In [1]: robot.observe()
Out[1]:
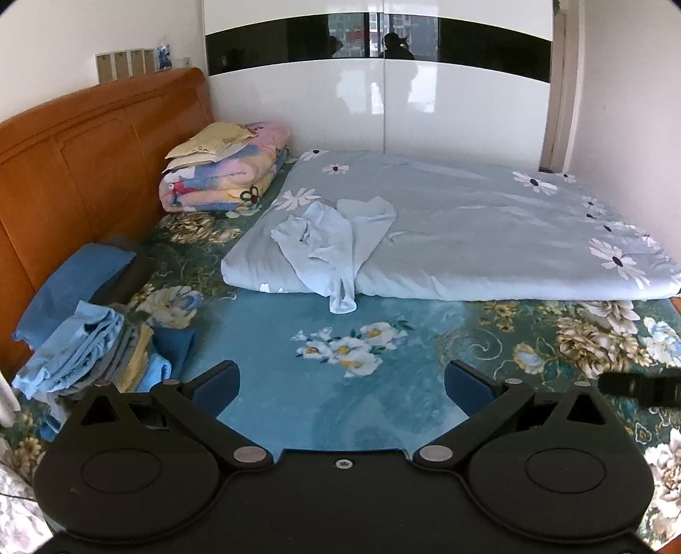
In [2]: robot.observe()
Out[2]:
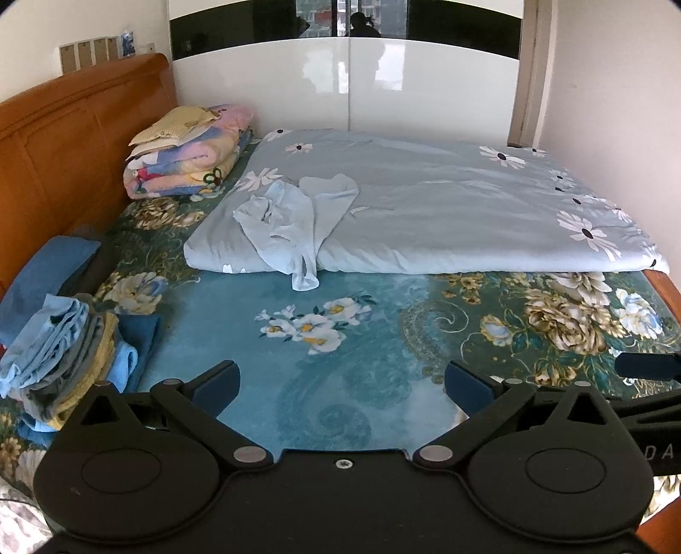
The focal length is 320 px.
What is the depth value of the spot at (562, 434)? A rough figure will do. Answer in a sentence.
I'd estimate 58 millimetres.
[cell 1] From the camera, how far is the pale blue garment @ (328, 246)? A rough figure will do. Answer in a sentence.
Its depth is about 796 millimetres.
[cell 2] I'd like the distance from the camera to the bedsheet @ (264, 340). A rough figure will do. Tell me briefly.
Roughly 604 millimetres.
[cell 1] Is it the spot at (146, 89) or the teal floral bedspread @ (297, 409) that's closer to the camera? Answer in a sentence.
I'd say the teal floral bedspread @ (297, 409).
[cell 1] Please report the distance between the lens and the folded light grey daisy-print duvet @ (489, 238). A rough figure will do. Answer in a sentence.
It's 851 millimetres away.
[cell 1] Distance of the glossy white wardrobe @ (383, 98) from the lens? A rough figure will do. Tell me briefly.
Around 1593 millimetres.
